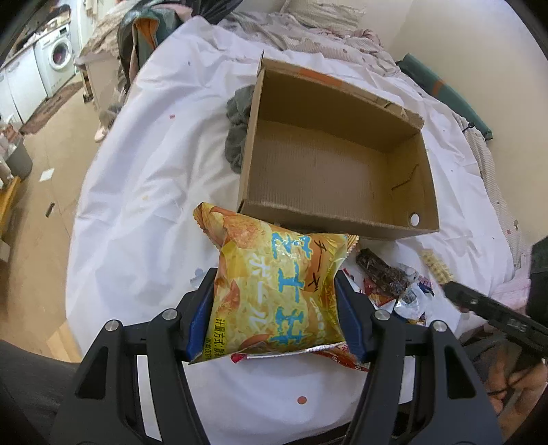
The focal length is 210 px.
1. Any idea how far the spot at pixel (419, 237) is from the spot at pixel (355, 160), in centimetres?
18.9 cm.
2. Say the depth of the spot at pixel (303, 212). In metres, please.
0.193 m.
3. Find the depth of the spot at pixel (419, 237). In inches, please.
12.8 in.
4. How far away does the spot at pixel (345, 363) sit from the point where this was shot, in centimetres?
17.9 cm.
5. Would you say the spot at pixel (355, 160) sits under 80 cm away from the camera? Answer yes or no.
Yes.
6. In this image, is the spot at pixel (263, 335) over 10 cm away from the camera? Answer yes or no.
No.
